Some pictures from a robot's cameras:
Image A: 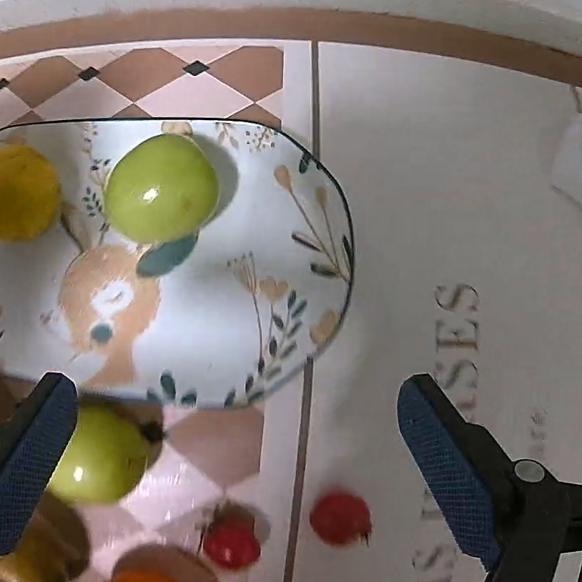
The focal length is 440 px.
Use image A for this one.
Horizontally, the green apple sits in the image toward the left.
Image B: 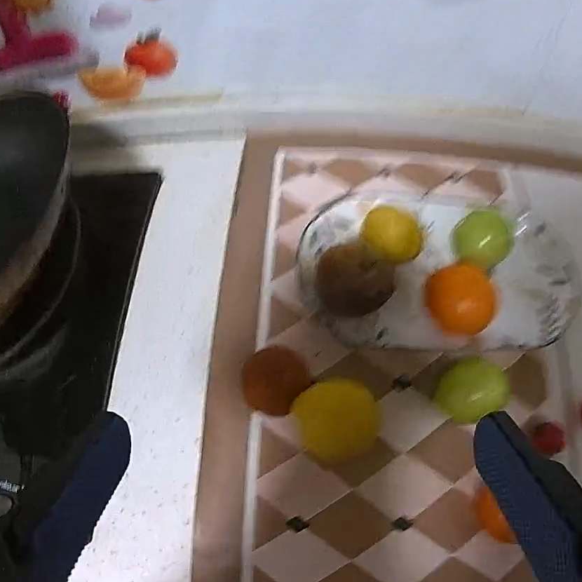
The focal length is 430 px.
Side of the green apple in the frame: right.
